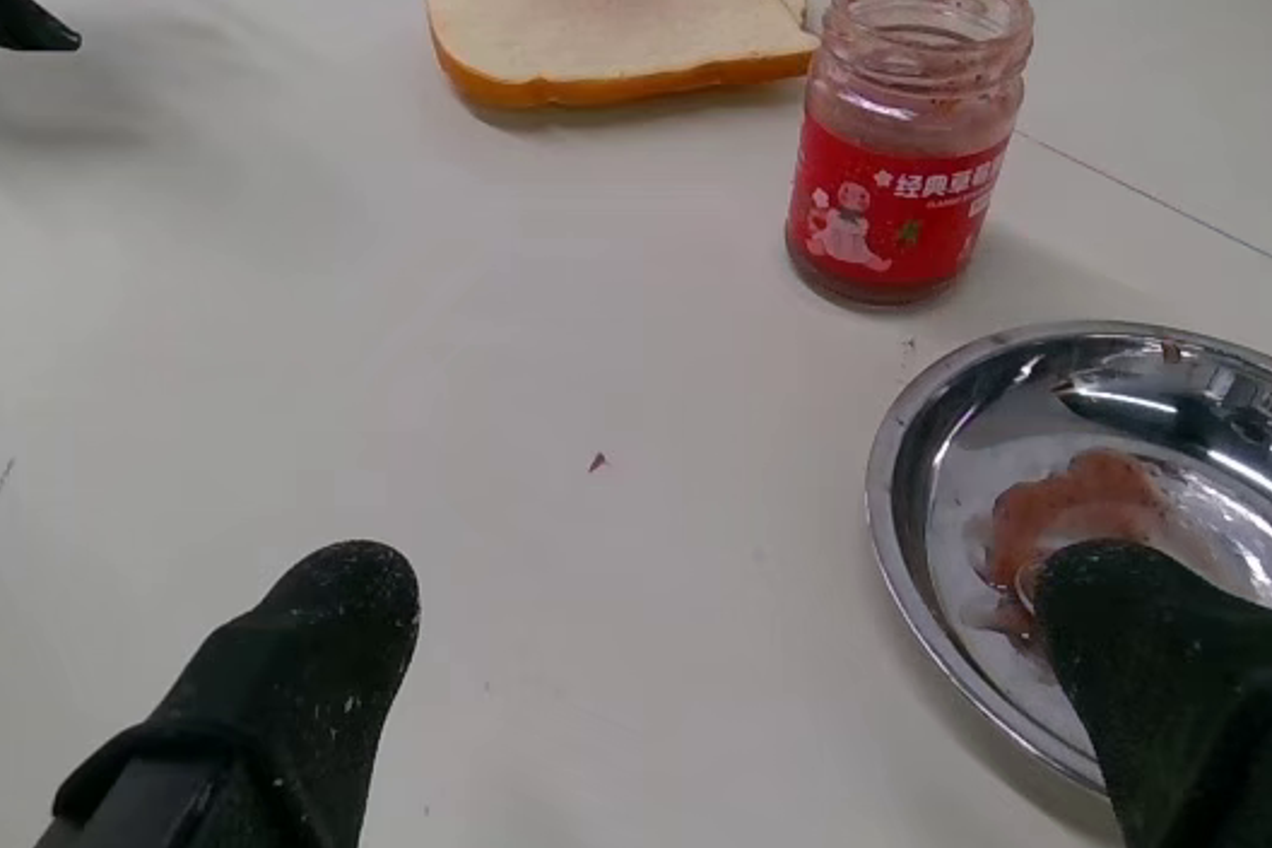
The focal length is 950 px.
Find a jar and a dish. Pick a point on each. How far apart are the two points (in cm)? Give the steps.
Jar: pixel (907, 136), depth ≈ 24.6 cm
Dish: pixel (1222, 449), depth ≈ 24.5 cm
Offset in the image plane ≈ 11.6 cm
Depth offset = 24.6 − 24.5 = 0.1 cm
Total distance = √(offset in the image plane² + depth offset²) = √(11.6² + 0.1²) = 11.6 cm
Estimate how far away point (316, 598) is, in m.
0.087
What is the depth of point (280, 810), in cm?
6.8
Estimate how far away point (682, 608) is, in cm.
22.4
